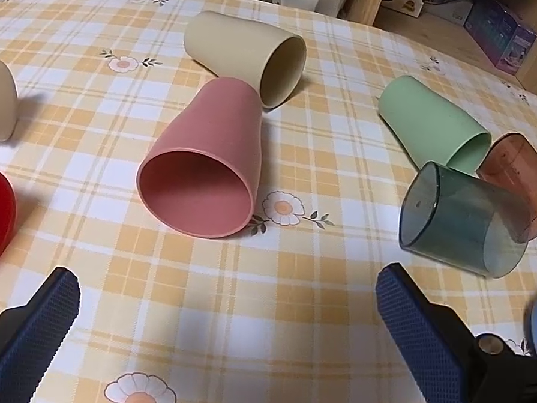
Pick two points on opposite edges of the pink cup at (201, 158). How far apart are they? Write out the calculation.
True size ~ 11.1 cm
Edges: (189, 235), (214, 80)
Apparent size = sqrt((214 - 189)**2 + (235 - 80)**2) = 157 px
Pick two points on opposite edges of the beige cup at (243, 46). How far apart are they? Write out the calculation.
True size ~ 11.7 cm
Edges: (199, 15), (297, 83)
Apparent size = sqrt((297 - 199)**2 + (83 - 15)**2) = 119 px
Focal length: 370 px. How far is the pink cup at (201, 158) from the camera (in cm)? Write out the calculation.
Distance = focal length * true size / apparent size = 370 * 11.1 / 157 = 26.2 cm
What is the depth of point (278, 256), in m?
0.24
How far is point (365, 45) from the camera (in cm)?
46.9
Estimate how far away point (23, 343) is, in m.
0.07
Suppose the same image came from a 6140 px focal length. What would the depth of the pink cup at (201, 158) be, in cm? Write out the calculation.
Distance = focal length * true size / apparent size = 6140 * 11.1 / 157 = 434.1 cm
